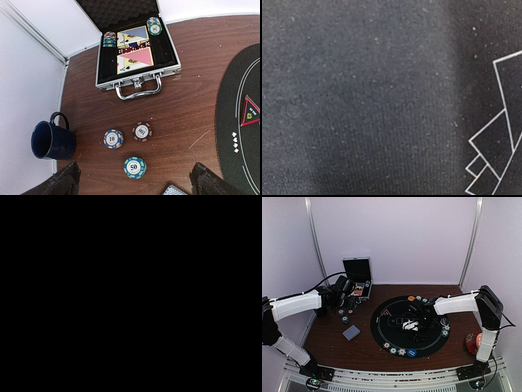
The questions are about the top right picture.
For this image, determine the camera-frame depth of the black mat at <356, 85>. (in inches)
Roughly 2.9 inches
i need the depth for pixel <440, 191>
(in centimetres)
Roughly 8.5 centimetres
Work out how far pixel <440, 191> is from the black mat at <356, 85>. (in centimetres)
Roughly 5.1 centimetres
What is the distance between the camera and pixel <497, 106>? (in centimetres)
Roughly 8.0 centimetres
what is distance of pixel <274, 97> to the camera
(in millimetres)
Roughly 73 millimetres
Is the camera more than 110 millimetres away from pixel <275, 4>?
No
